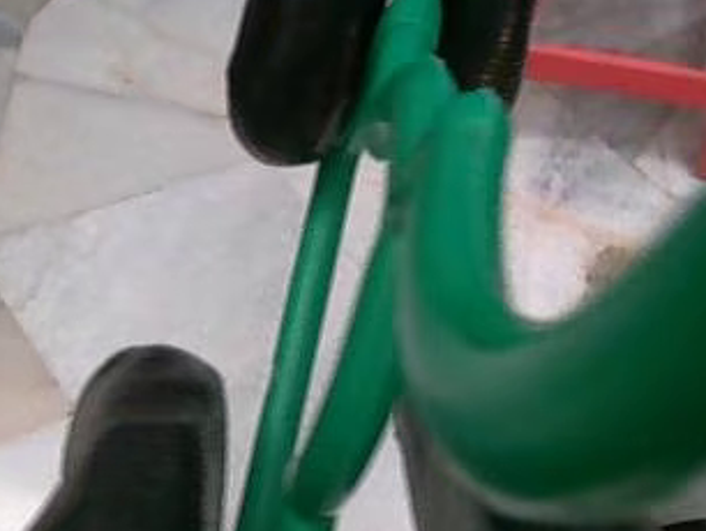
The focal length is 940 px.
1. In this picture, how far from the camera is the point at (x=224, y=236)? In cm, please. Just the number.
99.1
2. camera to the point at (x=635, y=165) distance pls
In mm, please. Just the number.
1045
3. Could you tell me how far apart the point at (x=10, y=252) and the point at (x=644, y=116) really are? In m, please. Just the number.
0.709
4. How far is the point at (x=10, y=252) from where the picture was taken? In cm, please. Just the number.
97.4
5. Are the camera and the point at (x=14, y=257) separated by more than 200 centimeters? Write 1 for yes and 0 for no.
0
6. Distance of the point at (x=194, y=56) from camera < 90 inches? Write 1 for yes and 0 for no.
1
